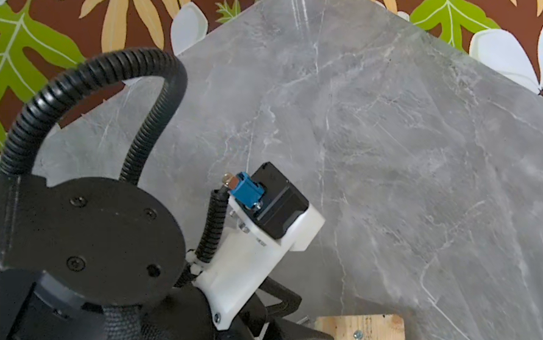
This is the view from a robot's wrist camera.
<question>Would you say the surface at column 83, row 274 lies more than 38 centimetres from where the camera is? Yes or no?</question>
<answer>no</answer>
